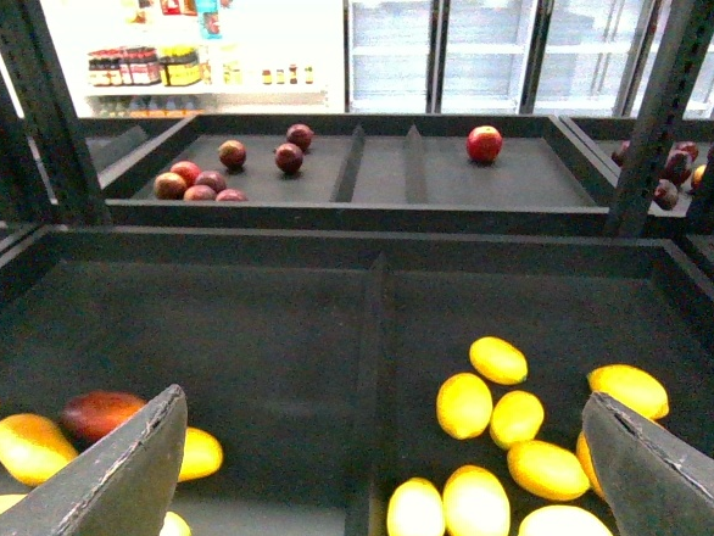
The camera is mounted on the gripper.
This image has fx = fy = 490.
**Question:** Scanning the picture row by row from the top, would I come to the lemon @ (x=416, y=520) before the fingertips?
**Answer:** no

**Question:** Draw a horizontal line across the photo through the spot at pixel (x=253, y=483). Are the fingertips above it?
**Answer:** yes

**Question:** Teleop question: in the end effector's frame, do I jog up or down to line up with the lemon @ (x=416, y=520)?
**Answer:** down

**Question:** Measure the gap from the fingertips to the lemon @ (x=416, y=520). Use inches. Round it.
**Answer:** 16in

